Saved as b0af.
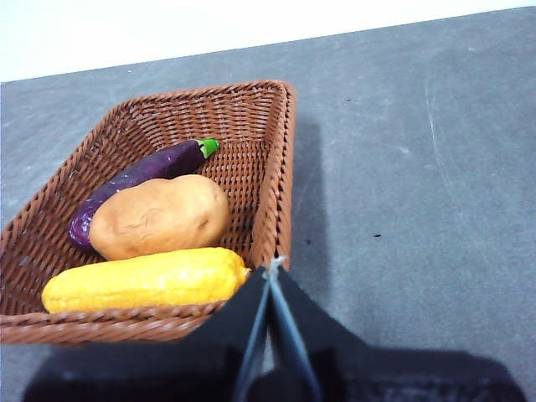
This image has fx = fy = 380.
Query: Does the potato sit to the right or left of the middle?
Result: left
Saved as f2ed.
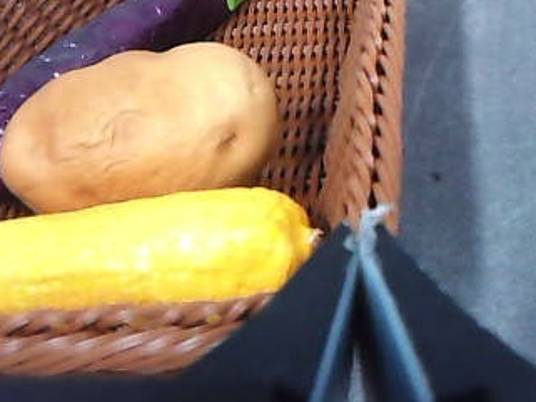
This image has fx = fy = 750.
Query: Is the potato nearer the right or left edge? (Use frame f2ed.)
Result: left
